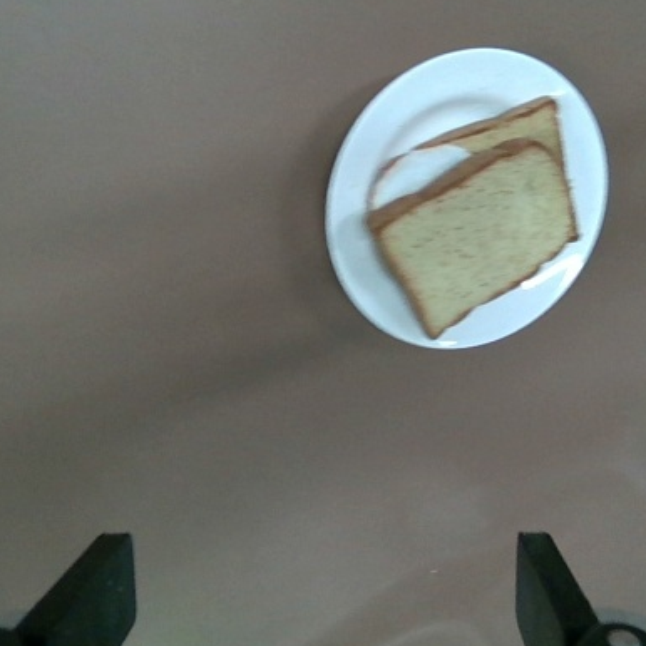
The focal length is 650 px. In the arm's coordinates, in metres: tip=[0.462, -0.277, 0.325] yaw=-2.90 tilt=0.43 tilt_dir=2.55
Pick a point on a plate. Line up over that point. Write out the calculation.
Plate: pixel (429, 101)
Where the gripper would land: (212, 218)
Offset right in the picture ≈ 0.155 m
Offset up in the picture ≈ 0.072 m
Picture right, in the arm's axes = (cos(yaw), sin(yaw)) = (cos(-2.90), sin(-2.90)) = (-0.971, -0.239)
Picture up, in the arm's axes = (-sin(yaw), cos(yaw)) = (0.239, -0.971)
Move = offset right * picture right + offset up * picture up = 0.155 * (-0.971, -0.239) + 0.072 * (0.239, -0.971) = (-0.133, -0.107) m
Goal = tip + move = (0.462, -0.277) + (-0.133, -0.107) = (0.329, -0.384) m
Length of the move = sqrt((-0.133)^2 + (-0.107)^2) = 0.171 m
Lined up before the move (within 0.02 m)? 0.171 >= 0.02, so no
